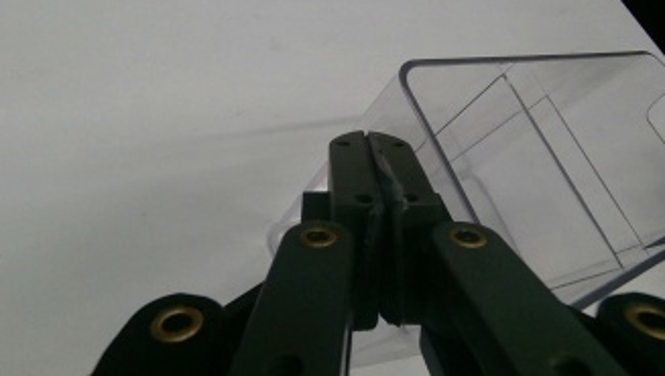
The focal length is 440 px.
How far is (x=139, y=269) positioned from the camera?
152 mm

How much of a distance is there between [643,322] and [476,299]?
2.4 cm

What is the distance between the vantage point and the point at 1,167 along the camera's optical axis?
0.482 ft

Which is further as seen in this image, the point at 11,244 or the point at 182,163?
the point at 182,163

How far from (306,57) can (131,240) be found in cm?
12.5

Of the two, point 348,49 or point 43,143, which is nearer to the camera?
point 43,143

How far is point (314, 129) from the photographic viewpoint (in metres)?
0.208

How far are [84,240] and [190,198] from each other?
3.8 cm

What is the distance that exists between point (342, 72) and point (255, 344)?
196mm

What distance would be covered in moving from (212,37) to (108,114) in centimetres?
6.4

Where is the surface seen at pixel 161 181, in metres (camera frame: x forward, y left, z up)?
(0.168, 0.065, 0.002)

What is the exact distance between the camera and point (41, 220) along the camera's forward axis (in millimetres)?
146

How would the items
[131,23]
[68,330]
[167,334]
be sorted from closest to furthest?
1. [167,334]
2. [68,330]
3. [131,23]

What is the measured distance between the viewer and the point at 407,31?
0.271m

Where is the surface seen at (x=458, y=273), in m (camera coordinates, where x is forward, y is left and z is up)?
(0.067, -0.019, -0.013)

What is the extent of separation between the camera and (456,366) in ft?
0.238

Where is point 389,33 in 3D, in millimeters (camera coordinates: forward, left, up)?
(263, -34, 94)

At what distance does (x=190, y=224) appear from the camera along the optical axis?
165 millimetres

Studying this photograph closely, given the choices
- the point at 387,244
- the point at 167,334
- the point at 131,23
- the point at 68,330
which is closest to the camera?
the point at 167,334

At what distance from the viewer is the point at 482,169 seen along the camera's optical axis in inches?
9.62

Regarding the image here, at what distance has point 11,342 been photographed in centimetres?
12.9

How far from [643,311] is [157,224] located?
0.477 feet

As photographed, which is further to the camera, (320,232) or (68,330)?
(68,330)
